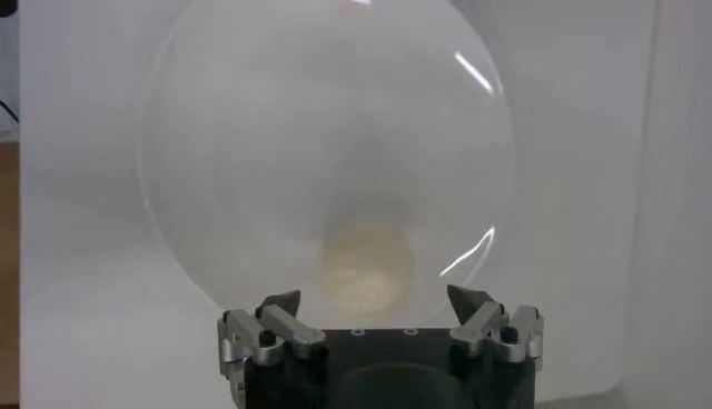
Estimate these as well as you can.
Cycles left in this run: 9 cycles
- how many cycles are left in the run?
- 9 cycles
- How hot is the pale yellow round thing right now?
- Can't tell from a photo
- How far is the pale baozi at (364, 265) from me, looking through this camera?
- The camera is separated from the pale baozi at (364, 265) by 329 mm.
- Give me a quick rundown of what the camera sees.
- A large clear round cover sits on a white surface, with a blurry pale yellow round shape showing through its lower part. A black gripper with two grey metal fingers is at the bottom edge. A strip of brown shows at the far left.
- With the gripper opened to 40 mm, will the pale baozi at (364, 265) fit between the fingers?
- No.
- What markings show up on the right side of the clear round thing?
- Bright white glare streaks
